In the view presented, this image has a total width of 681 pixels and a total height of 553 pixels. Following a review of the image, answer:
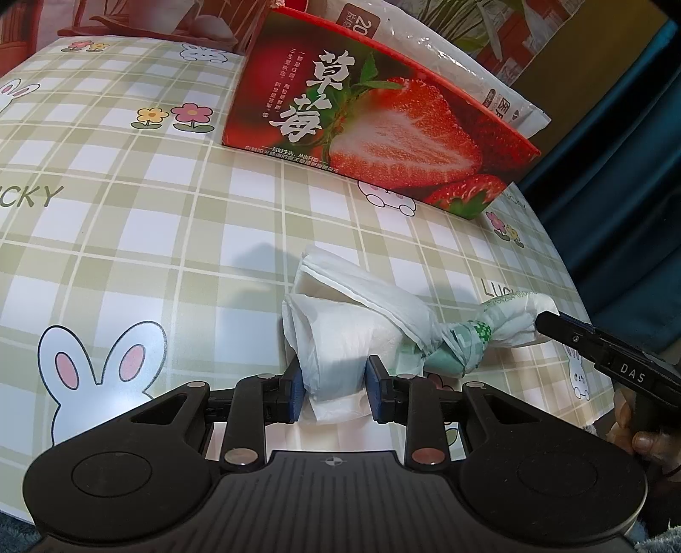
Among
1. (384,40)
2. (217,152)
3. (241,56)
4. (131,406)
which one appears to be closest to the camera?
(131,406)

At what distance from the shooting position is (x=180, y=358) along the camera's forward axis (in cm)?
14.2

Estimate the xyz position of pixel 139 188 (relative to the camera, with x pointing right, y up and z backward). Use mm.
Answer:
(-132, 67, -178)

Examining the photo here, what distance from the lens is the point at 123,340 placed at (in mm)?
131

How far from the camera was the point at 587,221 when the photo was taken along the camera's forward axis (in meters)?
0.51

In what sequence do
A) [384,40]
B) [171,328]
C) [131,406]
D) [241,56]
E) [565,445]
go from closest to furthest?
[565,445] < [131,406] < [171,328] < [384,40] < [241,56]

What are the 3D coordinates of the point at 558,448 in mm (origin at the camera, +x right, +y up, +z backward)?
(51, -37, -52)

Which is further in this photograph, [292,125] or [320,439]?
[292,125]

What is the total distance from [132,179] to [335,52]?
0.17m

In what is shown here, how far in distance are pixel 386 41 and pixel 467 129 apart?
0.11 meters

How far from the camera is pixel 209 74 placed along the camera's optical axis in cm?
29.7

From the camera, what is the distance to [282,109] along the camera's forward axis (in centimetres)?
21.6

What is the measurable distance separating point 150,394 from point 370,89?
0.810 ft

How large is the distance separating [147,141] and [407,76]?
0.21 metres

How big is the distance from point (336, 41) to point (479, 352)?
9.00 inches

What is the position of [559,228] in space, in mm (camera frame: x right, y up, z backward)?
(517, 134, -585)

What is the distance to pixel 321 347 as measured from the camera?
5.37 inches

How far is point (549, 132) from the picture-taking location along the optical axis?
60.9cm

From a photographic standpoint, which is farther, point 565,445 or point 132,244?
point 132,244

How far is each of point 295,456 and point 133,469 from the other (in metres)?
0.04

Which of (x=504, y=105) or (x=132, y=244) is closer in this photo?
(x=132, y=244)

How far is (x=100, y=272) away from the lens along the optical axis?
140 mm

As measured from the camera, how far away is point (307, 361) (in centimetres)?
13.5
